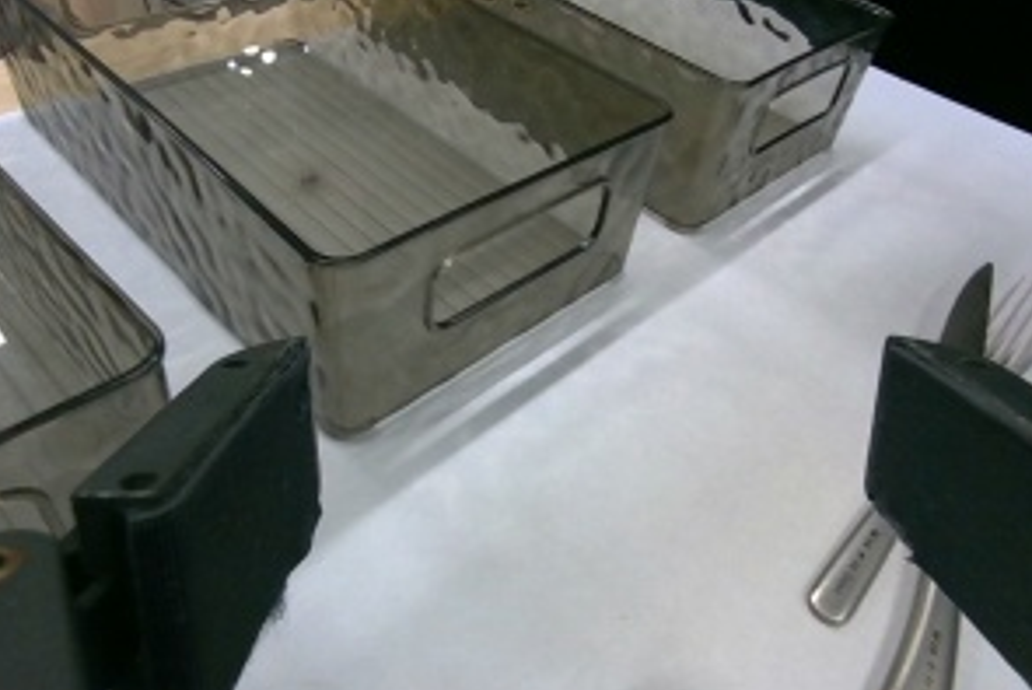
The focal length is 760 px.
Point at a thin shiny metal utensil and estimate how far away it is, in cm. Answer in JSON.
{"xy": [1026, 306], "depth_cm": 35.0}
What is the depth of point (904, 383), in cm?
9.0
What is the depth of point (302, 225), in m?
0.32
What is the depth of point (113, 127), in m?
0.27
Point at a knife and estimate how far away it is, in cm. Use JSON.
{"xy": [848, 579], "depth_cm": 23.3}
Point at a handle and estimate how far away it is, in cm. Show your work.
Pixel: (914, 667)
Endpoints: (898, 658), (952, 672)
Span in the image = √((952 - 898)² + (672 - 658)²) = 56 px
Physical span ≈ 1.5 cm
Distance = focal length · physical span / span in the image = 760 · 1.5 / 56 = 20.4 cm
